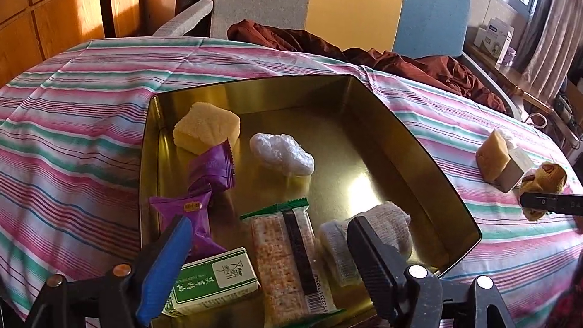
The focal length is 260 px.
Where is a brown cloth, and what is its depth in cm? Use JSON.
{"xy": [395, 63], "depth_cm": 49.8}
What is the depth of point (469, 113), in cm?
44.4
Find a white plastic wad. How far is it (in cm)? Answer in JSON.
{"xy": [281, 153], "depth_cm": 24.8}
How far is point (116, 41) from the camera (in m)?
0.522
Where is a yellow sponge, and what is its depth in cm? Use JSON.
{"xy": [206, 126], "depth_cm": 26.8}
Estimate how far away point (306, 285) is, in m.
0.163
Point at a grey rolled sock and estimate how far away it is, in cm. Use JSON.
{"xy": [390, 225], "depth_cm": 17.6}
